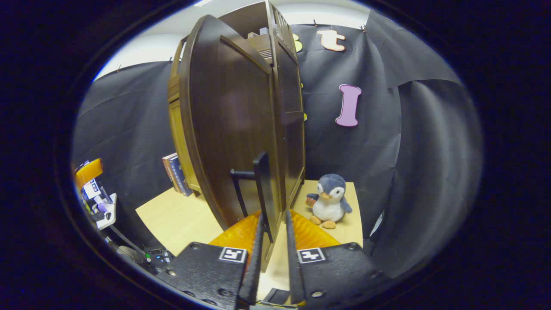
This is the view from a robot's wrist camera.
**Question:** what depth is the plush penguin located at (x=329, y=202) at
Answer in centimeters.
**Answer:** Somewhere near 43.3 cm.

**Question:** what depth is point (x=201, y=224) at
Answer in centimeters.
**Answer:** Somewhere near 49.3 cm.

**Question:** what depth is point (x=212, y=234) at
Answer in centimeters.
**Answer:** Somewhere near 44.8 cm.

**Question:** what depth is point (x=347, y=206) at
Answer in centimeters.
**Answer:** Somewhere near 40.5 cm.

**Question:** what depth is point (x=317, y=234) at
Answer in centimeters.
**Answer:** Somewhere near 8.7 cm.

**Question:** what depth is point (x=257, y=97) at
Answer in centimeters.
**Answer:** Somewhere near 22.9 cm.

